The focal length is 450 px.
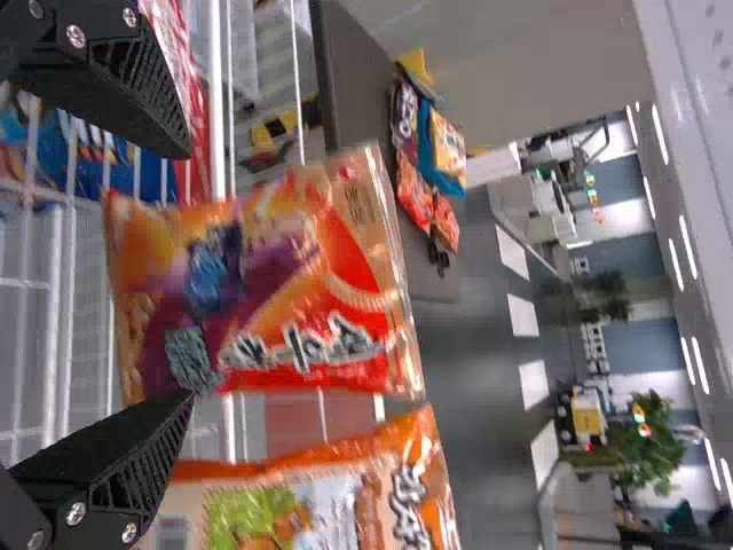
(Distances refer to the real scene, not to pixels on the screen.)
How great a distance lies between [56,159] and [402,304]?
30.8 cm

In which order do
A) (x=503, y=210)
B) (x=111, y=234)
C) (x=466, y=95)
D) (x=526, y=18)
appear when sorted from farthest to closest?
(x=503, y=210) → (x=466, y=95) → (x=526, y=18) → (x=111, y=234)

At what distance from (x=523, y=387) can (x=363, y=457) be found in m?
5.620

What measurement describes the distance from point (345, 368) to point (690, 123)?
23.3 centimetres

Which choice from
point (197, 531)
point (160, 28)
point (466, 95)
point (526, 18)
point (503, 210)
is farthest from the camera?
point (503, 210)

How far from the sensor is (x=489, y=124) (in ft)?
6.210

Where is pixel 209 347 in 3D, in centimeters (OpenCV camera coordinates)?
(-9.6, 4.5, 26.6)

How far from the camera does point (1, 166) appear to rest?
36.1cm

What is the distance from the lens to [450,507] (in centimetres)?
29.1

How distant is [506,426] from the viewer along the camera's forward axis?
14.721 feet

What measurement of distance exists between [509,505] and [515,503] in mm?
231

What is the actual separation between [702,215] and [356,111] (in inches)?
39.17

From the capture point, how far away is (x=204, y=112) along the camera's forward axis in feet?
1.407

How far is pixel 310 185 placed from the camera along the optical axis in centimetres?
29.2

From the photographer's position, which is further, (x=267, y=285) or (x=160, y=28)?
(x=160, y=28)

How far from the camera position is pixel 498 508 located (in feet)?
12.479

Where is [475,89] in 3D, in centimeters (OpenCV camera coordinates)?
(38.4, -67.3, 165.5)

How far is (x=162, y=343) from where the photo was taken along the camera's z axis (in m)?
0.277

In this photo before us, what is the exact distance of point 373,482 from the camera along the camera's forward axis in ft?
0.896

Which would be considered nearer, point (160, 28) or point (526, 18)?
point (160, 28)

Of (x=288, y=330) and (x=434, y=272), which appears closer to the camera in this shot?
(x=288, y=330)

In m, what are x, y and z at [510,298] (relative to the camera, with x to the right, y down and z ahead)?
(1.760, 0.332, 5.733)

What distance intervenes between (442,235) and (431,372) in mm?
1975
